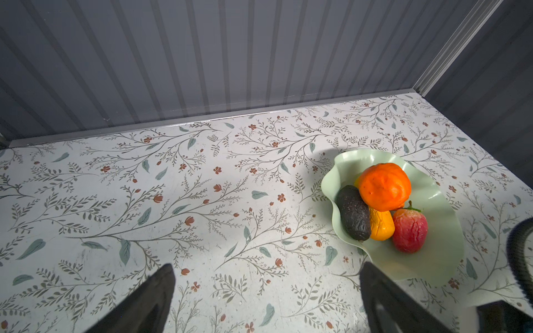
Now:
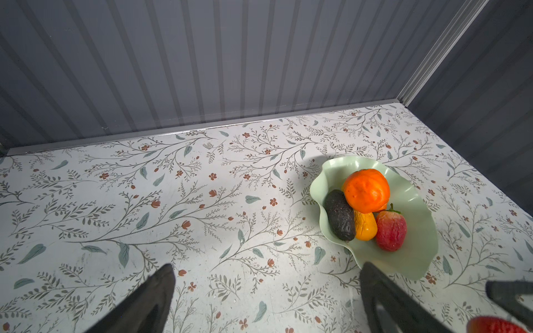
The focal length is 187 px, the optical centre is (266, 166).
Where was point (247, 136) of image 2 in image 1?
[254, 127]
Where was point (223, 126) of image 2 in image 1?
[229, 118]
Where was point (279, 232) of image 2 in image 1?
[287, 230]
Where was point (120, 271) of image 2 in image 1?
[121, 269]
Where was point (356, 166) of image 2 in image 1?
[371, 160]
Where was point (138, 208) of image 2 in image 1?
[140, 203]
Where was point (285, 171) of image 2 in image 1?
[293, 165]
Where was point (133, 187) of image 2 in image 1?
[135, 181]
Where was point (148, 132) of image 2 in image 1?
[150, 124]
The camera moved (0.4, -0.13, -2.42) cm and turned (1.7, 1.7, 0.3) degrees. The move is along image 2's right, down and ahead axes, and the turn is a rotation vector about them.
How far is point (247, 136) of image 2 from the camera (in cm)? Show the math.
In image 1: (254, 127)
Lens distortion: small
With the camera's turn undone = (254, 127) rotated by (-1.7, -1.7, -0.3) degrees = (248, 133)
Shift in y = 133 - 136 = -3 px, too small to triangulate
Depth: about 49.5 cm
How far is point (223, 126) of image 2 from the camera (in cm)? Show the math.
In image 1: (229, 118)
Lens distortion: small
With the camera's turn undone = (229, 118) rotated by (-1.7, -1.7, -0.3) degrees = (223, 124)
Shift in y = 124 - 126 = -2 px, too small to triangulate
Depth: about 50.6 cm
